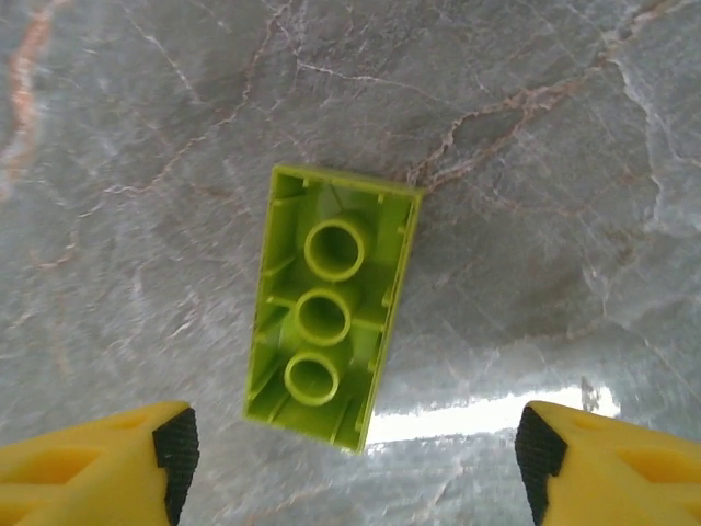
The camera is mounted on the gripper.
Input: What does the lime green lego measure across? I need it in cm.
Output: 3.2
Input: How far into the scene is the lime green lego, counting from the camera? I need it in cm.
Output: 9.8
